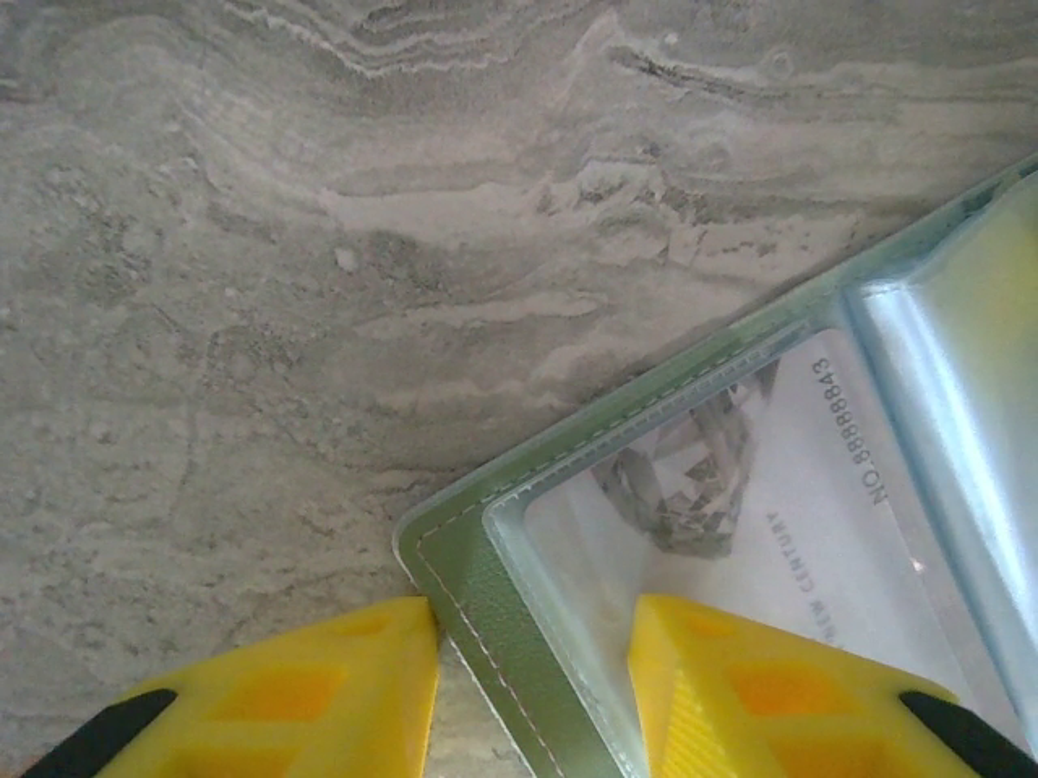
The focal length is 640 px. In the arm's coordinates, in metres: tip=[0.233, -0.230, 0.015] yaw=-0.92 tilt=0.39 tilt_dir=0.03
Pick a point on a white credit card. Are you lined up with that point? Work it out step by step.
White credit card: pixel (764, 517)
Going straight down, the gripper lands at: (534, 626)
Error right in the image ≈ 0.034 m
Error up in the image ≈ 0.015 m
Image right, in the arm's axes = (cos(yaw), sin(yaw)) = (cos(-0.92), sin(-0.92)) = (0.606, -0.796)
Image up, in the arm's axes = (-sin(yaw), cos(yaw)) = (0.796, 0.606)
Move = error right × image right + error up × image up = 0.034 × (0.606, -0.796) + 0.015 × (0.796, 0.606) = (0.033, -0.018) m
Target = tip + move = (0.233, -0.230) + (0.033, -0.018) = (0.266, -0.248) m
Distance to move = √(0.033² + (-0.018)²) = 0.038 m
Lined up (within 0.02 m)? 0.038 ≥ 0.02, so no
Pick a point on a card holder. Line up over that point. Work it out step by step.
Card holder: pixel (476, 571)
Going straight down, the gripper lands at: (534, 626)
Error right in the image ≈ -0.008 m
Error up in the image ≈ 0.009 m
Image right, in the arm's axes = (cos(yaw), sin(yaw)) = (cos(-0.92), sin(-0.92)) = (0.606, -0.796)
Image up, in the arm's axes = (-sin(yaw), cos(yaw)) = (0.796, 0.606)
Move = error right × image right + error up × image up = -0.008 × (0.606, -0.796) + 0.009 × (0.796, 0.606) = (0.002, 0.012) m
Target = tip + move = (0.233, -0.230) + (0.002, 0.012) = (0.235, -0.218) m
Distance to move = √(0.002² + 0.012²) = 0.012 m
Lined up to begin with (within 0.02 m)? 0.012 < 0.02, so yes
